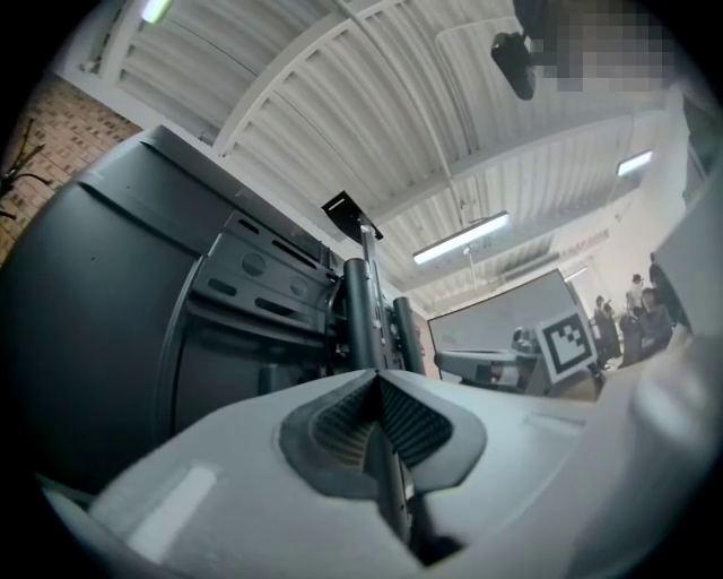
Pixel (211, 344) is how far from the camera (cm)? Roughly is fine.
Around 16 cm.
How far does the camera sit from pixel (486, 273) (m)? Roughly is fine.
Pixel (486, 273) sits about 3.07 m away.
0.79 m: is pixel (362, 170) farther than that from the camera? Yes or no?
yes
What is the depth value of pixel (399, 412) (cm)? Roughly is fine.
Its depth is about 8 cm.
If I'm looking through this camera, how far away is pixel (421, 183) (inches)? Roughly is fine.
The depth is 55 in.
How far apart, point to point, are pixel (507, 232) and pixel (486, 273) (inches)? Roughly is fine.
That's roughly 45 in.
